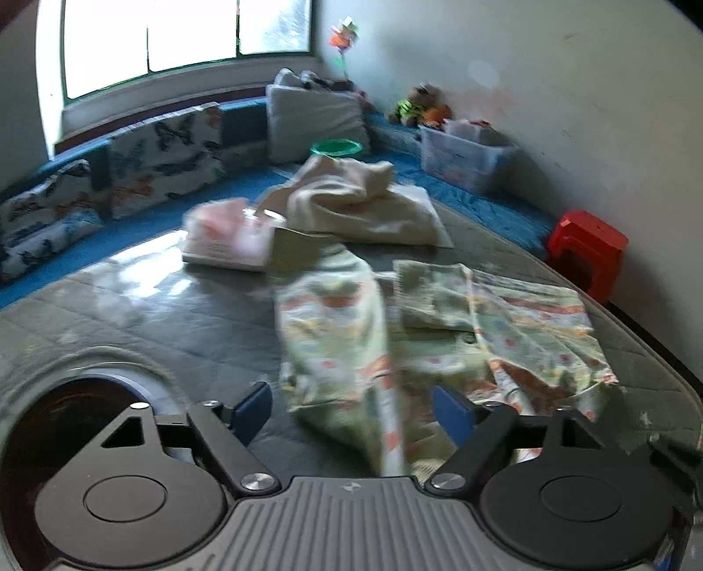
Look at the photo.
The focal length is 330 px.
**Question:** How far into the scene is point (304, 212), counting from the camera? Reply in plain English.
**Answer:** About 431 millimeters.

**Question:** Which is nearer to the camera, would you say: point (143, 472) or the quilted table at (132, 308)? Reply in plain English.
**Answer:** Point (143, 472), by the look of it.

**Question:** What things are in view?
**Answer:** Patterned cloth, a beige cloth, cushions, a green bowl-like item, a clear plastic bin, stuffed toys, a pinwheel, a red stool, a window and the robot's gripper are in view.

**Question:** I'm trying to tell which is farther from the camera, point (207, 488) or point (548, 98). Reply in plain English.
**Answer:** point (548, 98)

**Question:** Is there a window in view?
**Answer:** Yes, at the upper left.

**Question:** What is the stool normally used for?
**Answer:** It is normally used for sitting on.

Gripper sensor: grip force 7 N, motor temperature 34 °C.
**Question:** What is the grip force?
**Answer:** The grip force is 7 N.

